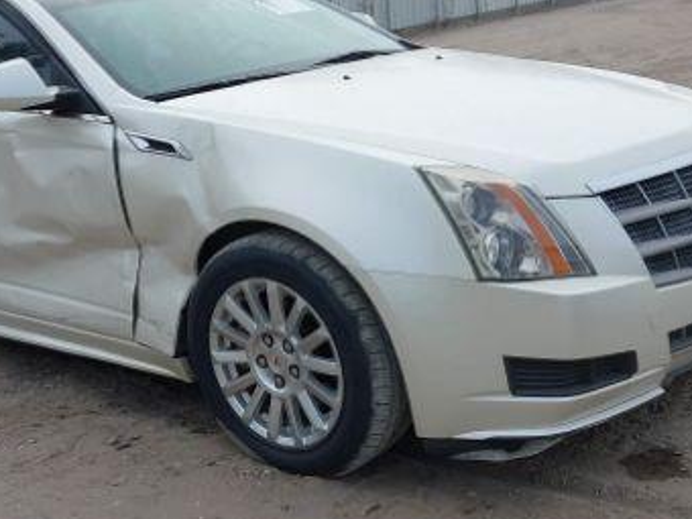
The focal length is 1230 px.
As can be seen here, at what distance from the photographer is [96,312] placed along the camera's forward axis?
14.1 ft

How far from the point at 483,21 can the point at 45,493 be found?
2701 cm

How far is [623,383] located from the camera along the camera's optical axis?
349cm

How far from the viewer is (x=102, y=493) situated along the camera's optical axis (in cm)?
387

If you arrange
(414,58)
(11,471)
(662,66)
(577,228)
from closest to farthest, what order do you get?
(577,228), (11,471), (414,58), (662,66)

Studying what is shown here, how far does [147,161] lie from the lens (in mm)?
4038

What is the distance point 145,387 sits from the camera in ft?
15.7

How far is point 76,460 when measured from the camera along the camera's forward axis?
4129 millimetres

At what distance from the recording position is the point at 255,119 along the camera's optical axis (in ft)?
12.8

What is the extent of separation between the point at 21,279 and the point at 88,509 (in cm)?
115

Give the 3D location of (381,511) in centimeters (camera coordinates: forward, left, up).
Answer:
(364, -10, -75)

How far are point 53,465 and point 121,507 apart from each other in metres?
0.45

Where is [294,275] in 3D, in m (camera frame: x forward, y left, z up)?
(3.64, 0.16, -0.05)

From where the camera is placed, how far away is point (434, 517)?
3.60 m

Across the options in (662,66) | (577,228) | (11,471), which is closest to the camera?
(577,228)

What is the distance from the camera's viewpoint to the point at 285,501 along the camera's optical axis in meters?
3.73

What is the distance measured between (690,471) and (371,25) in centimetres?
255

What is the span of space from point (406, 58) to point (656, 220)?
1593 mm

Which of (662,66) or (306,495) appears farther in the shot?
(662,66)

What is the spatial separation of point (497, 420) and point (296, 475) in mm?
743

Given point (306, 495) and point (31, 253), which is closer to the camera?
point (306, 495)

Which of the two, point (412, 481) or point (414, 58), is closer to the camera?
point (412, 481)

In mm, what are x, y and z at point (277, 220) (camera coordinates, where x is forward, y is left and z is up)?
(3684, 206, 116)
